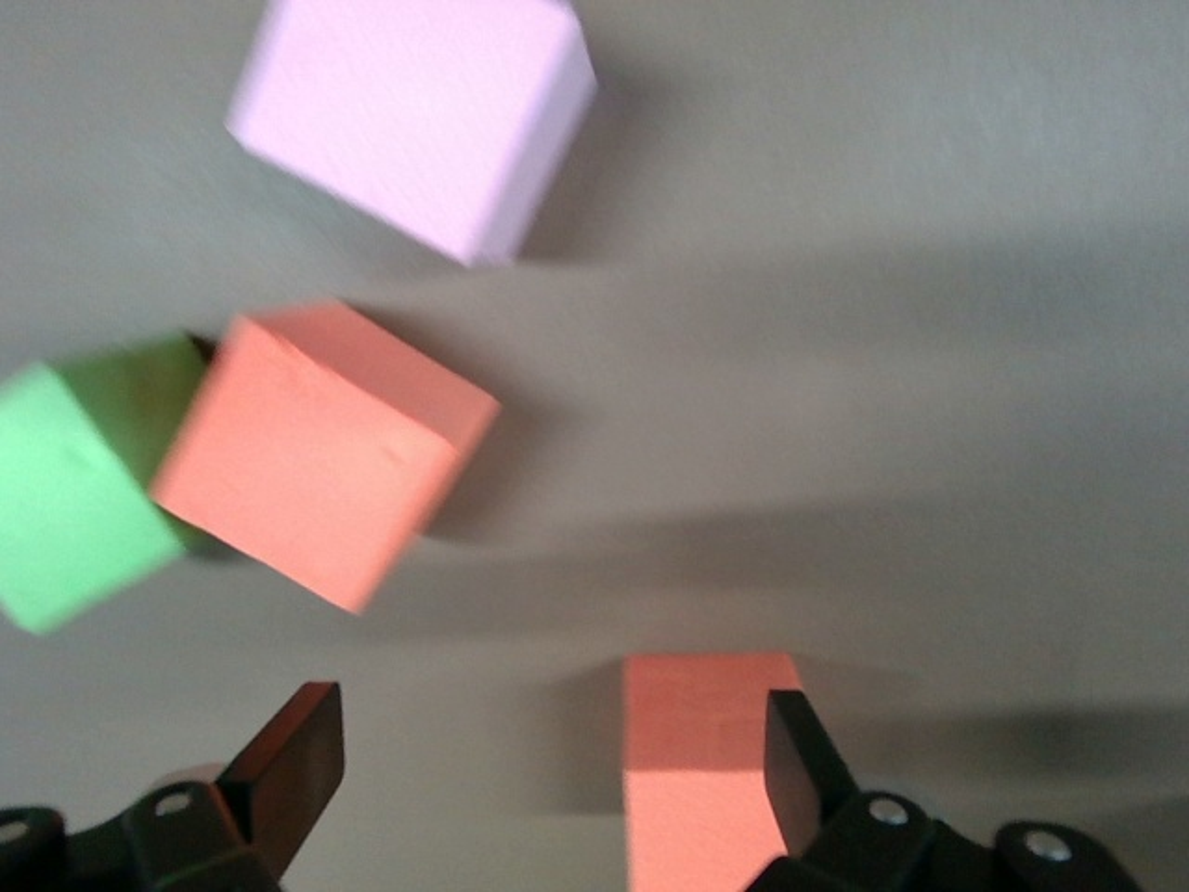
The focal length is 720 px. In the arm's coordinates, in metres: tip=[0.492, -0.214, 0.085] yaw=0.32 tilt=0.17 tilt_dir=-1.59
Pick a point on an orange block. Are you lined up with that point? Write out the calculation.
Orange block: pixel (703, 835)
Spot straight below the gripper: (586, 561)
Offset right in the image ≈ 0.038 m
Offset up in the image ≈ -0.060 m
Image right, in the arm's axes = (cos(yaw), sin(yaw)) = (cos(0.32), sin(0.32)) = (0.949, 0.315)
Image up, in the arm's axes = (-sin(yaw), cos(yaw)) = (-0.315, 0.949)
Move = offset right × image right + offset up × image up = 0.038 × (0.949, 0.315) + (-0.060) × (-0.315, 0.949) = (0.055, -0.045) m
Target = tip + move = (0.492, -0.214) + (0.055, -0.045) = (0.547, -0.259) m
Length of the move = √(0.055² + (-0.045)²) = 0.071 m
Lined up (within 0.02 m)? 0.071 ≥ 0.02, so no
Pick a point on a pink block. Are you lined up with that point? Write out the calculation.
Pink block: pixel (324, 441)
Spot straight below the gripper: (586, 561)
Offset right in the image ≈ -0.061 m
Offset up in the image ≈ 0.059 m
Image right, in the arm's axes = (cos(yaw), sin(yaw)) = (cos(0.32), sin(0.32)) = (0.949, 0.315)
Image up, in the arm's axes = (-sin(yaw), cos(yaw)) = (-0.315, 0.949)
Move = offset right × image right + offset up × image up = -0.061 × (0.949, 0.315) + 0.059 × (-0.315, 0.949) = (-0.076, 0.037) m
Target = tip + move = (0.492, -0.214) + (-0.076, 0.037) = (0.416, -0.177) m
Length of the move = √((-0.076)² + 0.037²) = 0.085 m
Lined up (within 0.02 m)? 0.085 ≥ 0.02, so no
